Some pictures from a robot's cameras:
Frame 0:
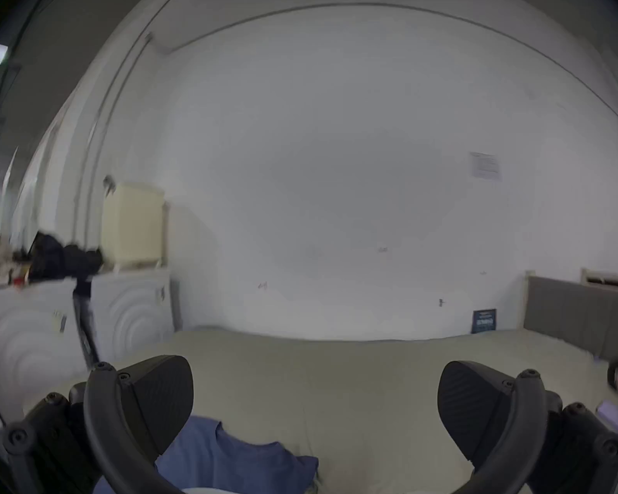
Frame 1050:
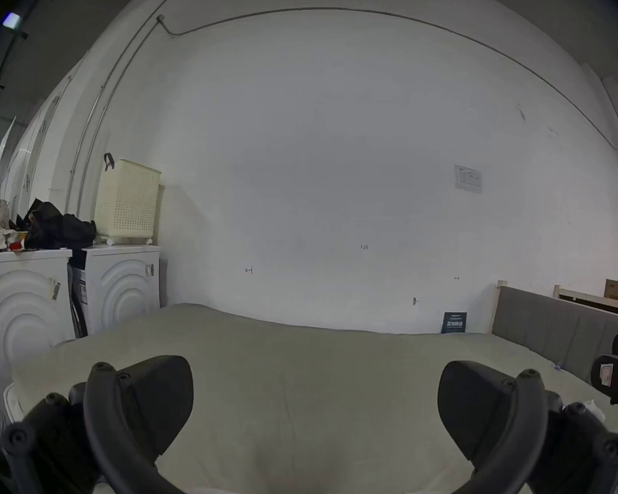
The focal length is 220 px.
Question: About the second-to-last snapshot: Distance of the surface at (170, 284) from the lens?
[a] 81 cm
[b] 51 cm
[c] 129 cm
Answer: c

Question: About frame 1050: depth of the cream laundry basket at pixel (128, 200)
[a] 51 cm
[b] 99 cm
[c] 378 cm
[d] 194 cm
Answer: b

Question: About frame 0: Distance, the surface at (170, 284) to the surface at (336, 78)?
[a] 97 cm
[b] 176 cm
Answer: b

